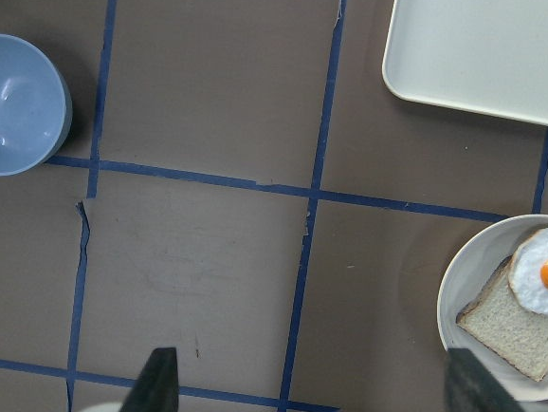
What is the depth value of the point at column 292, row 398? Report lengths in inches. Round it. 20
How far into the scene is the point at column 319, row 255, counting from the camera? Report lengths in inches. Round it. 19
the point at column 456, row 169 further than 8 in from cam yes
